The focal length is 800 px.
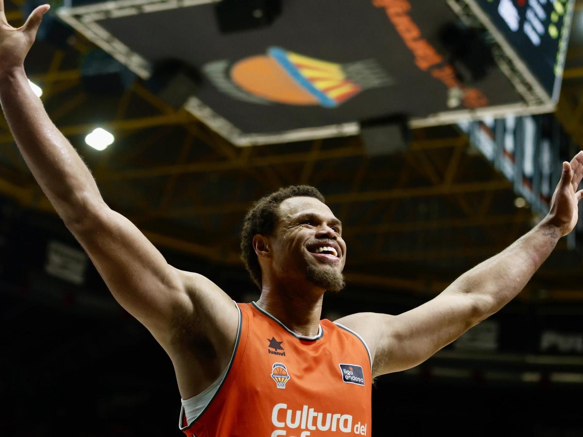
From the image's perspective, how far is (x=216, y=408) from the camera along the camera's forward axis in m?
2.66

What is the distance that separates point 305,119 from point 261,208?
5528 millimetres

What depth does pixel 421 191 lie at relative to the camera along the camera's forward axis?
49.0ft

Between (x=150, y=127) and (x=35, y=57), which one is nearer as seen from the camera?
(x=35, y=57)

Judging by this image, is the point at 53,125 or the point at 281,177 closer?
the point at 53,125

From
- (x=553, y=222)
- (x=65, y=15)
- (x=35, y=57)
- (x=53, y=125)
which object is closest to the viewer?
(x=53, y=125)

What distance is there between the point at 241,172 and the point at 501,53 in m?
11.3

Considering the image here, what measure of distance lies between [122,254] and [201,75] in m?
5.87

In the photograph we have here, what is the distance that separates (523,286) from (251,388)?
1389 mm

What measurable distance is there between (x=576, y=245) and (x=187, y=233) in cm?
1118

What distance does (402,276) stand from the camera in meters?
21.4

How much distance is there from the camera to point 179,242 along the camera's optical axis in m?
18.7

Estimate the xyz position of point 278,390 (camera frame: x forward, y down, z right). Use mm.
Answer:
(2702, 580, -44)

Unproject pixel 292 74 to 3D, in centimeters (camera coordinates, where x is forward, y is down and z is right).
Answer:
(798, -144, 1)

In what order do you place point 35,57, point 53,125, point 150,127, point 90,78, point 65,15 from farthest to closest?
point 150,127 > point 35,57 > point 90,78 > point 65,15 > point 53,125

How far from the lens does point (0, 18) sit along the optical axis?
2486mm

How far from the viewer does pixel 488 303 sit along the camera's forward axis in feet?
11.3

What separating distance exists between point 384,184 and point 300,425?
16.5 meters

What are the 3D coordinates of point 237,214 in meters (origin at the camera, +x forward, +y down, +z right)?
(18.73, -0.09, -1.27)

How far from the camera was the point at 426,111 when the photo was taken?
847 centimetres

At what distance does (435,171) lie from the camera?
17.0 metres

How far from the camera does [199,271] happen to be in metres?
17.9

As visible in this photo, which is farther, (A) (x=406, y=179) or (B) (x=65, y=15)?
(A) (x=406, y=179)
